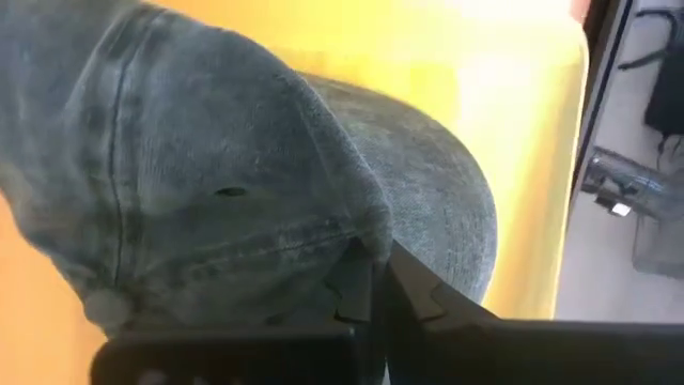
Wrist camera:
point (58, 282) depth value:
14.4 cm
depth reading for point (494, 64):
21.4 cm
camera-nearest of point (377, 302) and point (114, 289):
point (377, 302)
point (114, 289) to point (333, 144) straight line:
8.9 cm
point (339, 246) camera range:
10.4 cm
